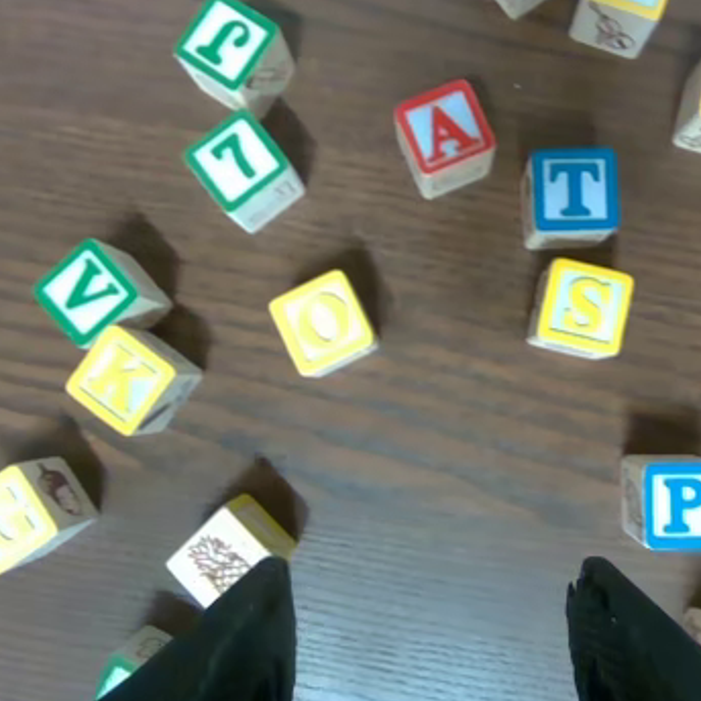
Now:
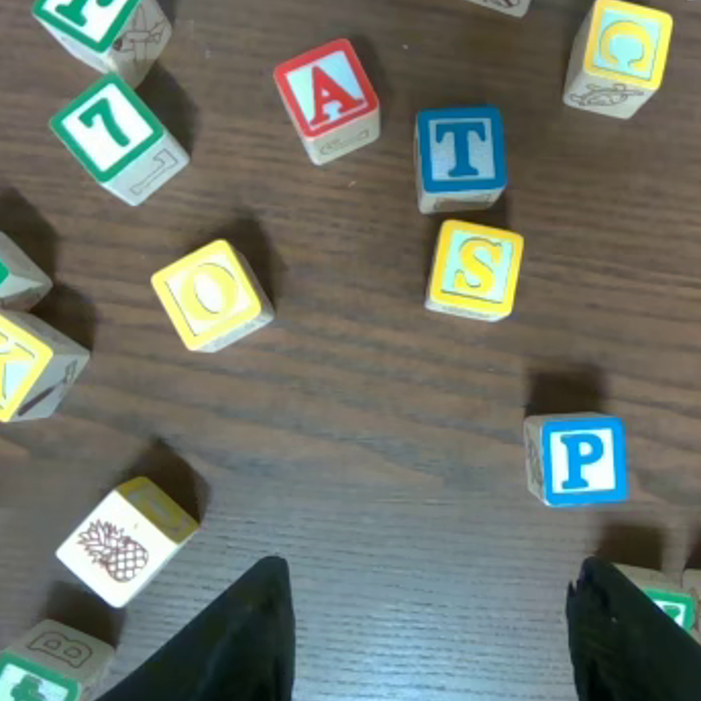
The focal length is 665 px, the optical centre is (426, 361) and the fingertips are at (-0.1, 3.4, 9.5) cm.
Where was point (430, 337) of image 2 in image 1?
[531, 372]
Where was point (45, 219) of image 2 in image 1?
[168, 243]
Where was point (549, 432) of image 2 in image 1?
[651, 474]
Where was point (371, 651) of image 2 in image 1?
[457, 681]
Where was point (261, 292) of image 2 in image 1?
[371, 322]
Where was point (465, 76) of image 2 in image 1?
[575, 116]
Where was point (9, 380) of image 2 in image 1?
[133, 395]
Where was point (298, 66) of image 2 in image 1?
[418, 105]
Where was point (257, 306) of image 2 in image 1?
[369, 336]
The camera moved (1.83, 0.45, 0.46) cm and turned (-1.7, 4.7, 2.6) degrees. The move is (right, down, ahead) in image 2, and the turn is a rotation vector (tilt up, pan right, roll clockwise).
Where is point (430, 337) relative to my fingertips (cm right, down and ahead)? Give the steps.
Match in image 1: (531, 372)
Lens distortion: small
Without the rotation = (531, 372) rotated by (1.7, -4.7, -2.6) degrees = (476, 349)
Parallax in x = 476 - 430 = 46 px
Pixels from centre = 476 - 426 = 50 px
Depth = (focal length · move right - pixels from centre · move ahead) / parallax = (665 · 1.83 - 50 · 0.46) / 46 = (1216.95 - 23) / 46 = 1193.95 / 46 = 26.0 cm
Right of the camera = (x - centre x) · depth / focal length = (430 - 426) · 26.0 / 665 = 0.2 cm
Down from the camera = (y - centre y) · depth / focal length = (337 - 361) · 26.0 / 665 = -0.9 cm
From the fingertips = (right, down, depth) - fingertips = (0.2, -0.9, 26.0) - (-0.1, 3.4, 9.5) = (0.3, -4.3, 16.5) cm
Between the fingers? no
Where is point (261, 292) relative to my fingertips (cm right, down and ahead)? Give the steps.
Match in image 1: (371, 322)
Lens distortion: small
Without the rotation = (371, 322) rotated by (1.7, -4.7, -2.6) degrees = (313, 305)
Parallax in x = 313 - 261 = 52 px
Pixels from centre = 313 - 426 = -113 px
Depth = (focal length · move right - pixels from centre · move ahead) / parallax = (665 · 1.83 - (-113) · 0.46) / 52 = (1216.95 - (-51.98)) / 52 = 1268.93 / 52 = 24.4 cm
Right of the camera = (x - centre x) · depth / focal length = (261 - 426) · 24.4 / 665 = -6.1 cm
Down from the camera = (y - centre y) · depth / focal length = (292 - 361) · 24.4 / 665 = -2.5 cm
From the fingertips = (right, down, depth) - fingertips = (-6.1, -2.5, 24.4) - (-0.1, 3.4, 9.5) = (-6.0, -5.9, 14.9) cm
Between the fingers? no
